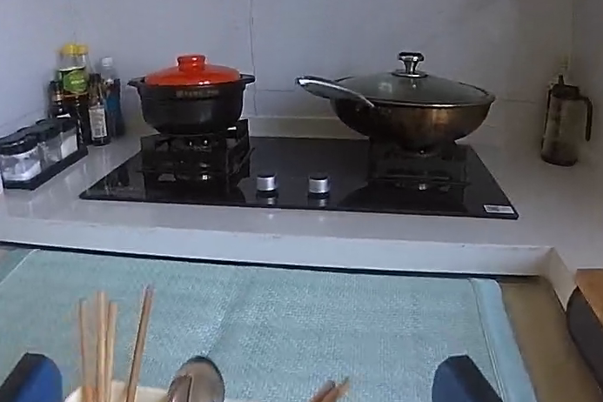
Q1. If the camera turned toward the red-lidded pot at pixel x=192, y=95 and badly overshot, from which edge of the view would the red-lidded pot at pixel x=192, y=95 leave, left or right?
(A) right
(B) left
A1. (A) right

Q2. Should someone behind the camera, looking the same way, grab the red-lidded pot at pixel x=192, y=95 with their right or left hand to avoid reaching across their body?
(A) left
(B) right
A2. (A) left

